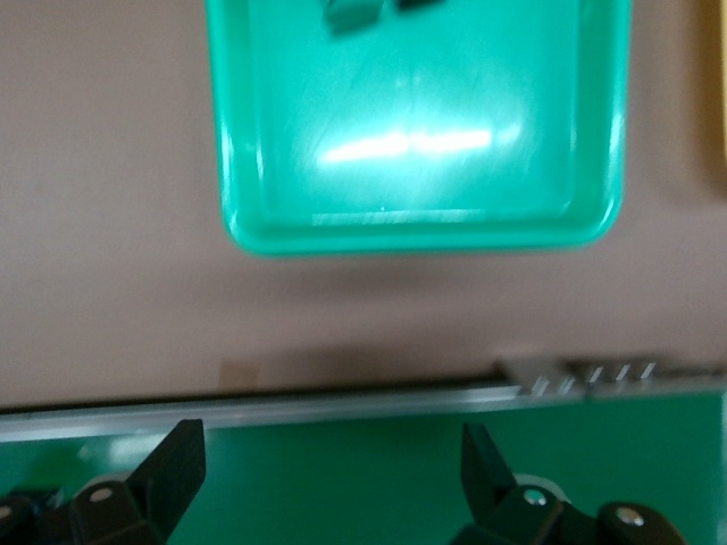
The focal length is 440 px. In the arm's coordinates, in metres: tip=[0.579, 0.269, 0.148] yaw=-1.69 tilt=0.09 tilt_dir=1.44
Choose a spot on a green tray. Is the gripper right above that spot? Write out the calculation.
Green tray: pixel (452, 124)
Going straight down, the gripper lands at: (367, 332)
Error right in the picture ≈ 0.058 m
Error up in the picture ≈ 0.143 m
Picture right, in the arm's axes = (cos(yaw), sin(yaw)) = (cos(-1.69), sin(-1.69)) = (-0.119, -0.993)
Picture up, in the arm's axes = (-sin(yaw), cos(yaw)) = (0.993, -0.119)
Move = error right * picture right + error up * picture up = 0.058 * (-0.119, -0.993) + 0.143 * (0.993, -0.119) = (0.135, -0.075) m
Target = tip + move = (0.579, 0.269) + (0.135, -0.075) = (0.714, 0.194) m
Distance to move = sqrt(0.135^2 + (-0.075)^2) = 0.154 m
Lined up (within 0.02 m)? 0.154 >= 0.02, so no
